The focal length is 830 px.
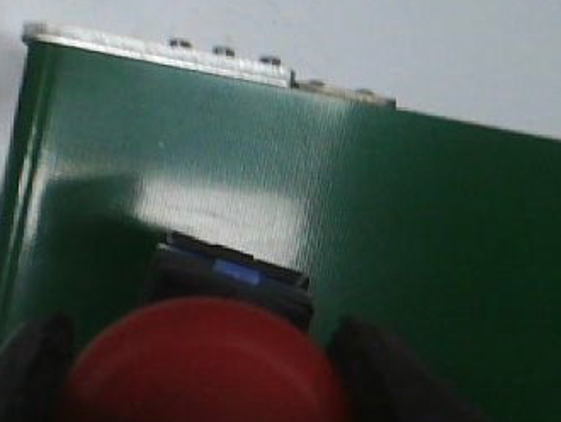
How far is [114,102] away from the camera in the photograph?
23.7 cm

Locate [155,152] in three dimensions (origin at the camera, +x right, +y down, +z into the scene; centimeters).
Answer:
(-3.6, -1.7, 24.0)

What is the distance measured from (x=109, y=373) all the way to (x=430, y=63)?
251 millimetres

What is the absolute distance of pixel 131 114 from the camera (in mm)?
239

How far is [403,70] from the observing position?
32.8cm

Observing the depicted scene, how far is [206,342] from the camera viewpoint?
4.18 inches

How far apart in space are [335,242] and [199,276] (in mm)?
104

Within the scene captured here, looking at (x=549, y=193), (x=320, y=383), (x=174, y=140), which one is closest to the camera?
(x=320, y=383)

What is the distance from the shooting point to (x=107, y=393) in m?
0.104

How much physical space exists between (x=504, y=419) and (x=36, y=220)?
0.152 metres

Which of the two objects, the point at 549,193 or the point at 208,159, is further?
the point at 549,193

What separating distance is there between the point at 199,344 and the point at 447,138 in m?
0.170

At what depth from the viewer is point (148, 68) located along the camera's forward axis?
240mm

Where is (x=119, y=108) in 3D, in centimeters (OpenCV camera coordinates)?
(-4.7, -3.0, 23.8)

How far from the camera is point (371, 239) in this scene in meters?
0.255

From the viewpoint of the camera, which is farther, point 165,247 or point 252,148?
point 252,148

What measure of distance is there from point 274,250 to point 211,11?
111mm

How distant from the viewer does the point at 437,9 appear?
1.086 feet

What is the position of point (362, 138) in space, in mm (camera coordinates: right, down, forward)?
(25, -22, 254)

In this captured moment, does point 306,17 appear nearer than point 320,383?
No

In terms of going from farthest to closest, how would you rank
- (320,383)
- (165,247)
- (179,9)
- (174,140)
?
(179,9) > (174,140) > (165,247) > (320,383)

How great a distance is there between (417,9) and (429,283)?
12.3cm

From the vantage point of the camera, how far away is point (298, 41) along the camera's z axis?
0.319 meters
